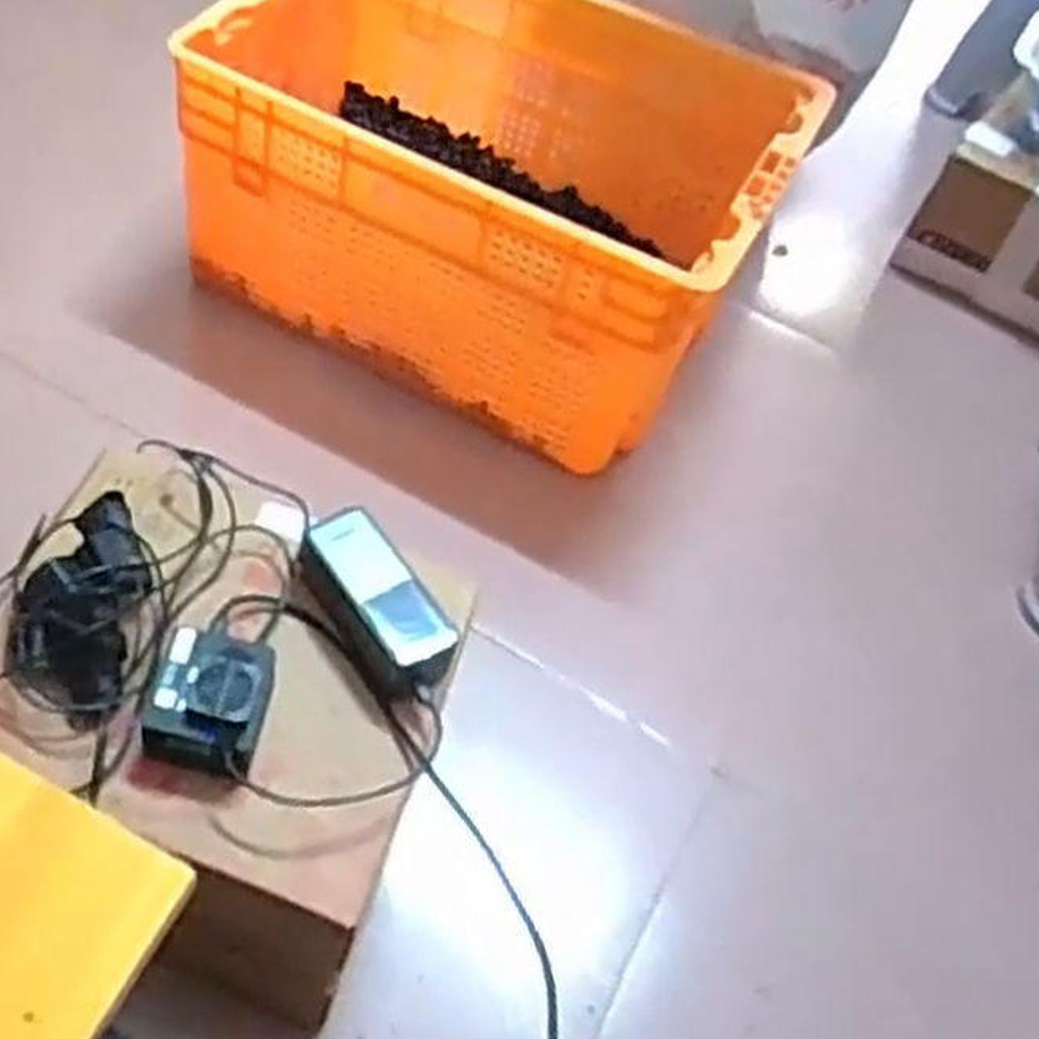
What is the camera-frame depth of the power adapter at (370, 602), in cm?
84.8
